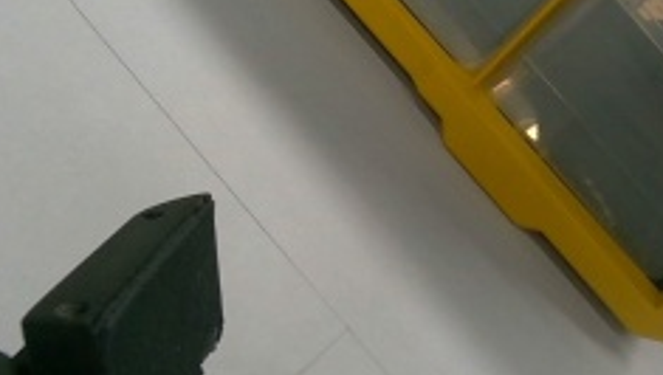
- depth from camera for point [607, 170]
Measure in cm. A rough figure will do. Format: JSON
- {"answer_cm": 24}
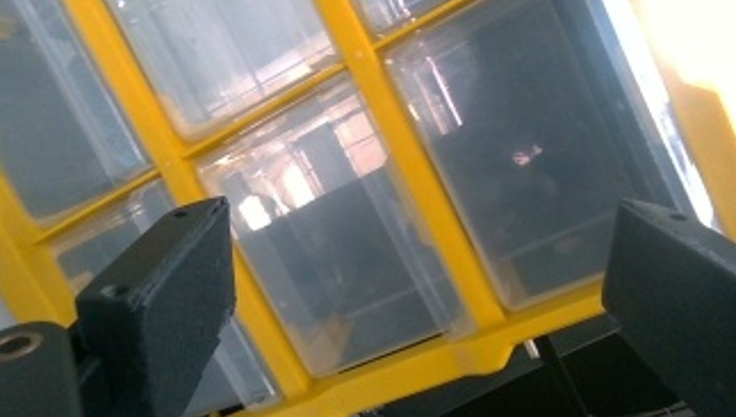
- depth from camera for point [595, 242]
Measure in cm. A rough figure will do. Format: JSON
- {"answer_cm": 19}
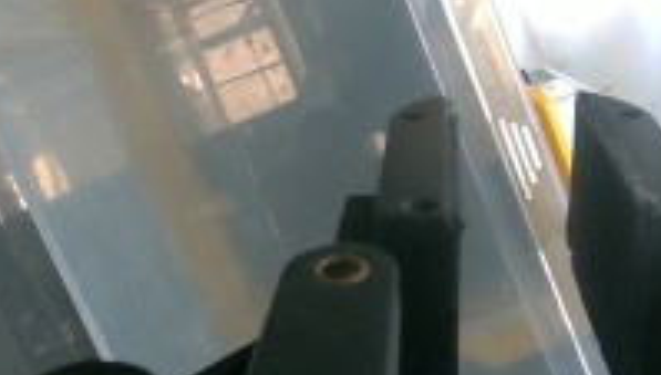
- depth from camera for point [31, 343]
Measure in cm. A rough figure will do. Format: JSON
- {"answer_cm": 23}
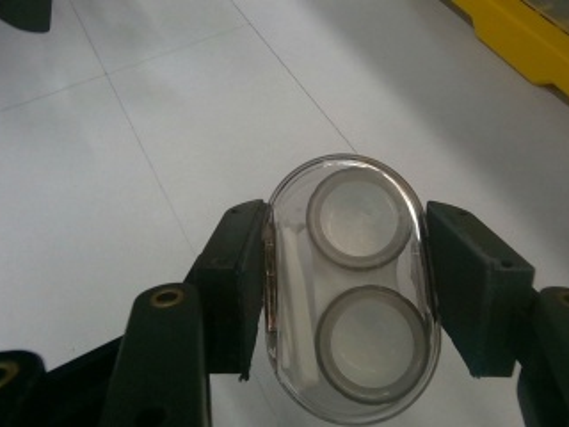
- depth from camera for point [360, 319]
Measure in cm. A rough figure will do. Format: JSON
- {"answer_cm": 8}
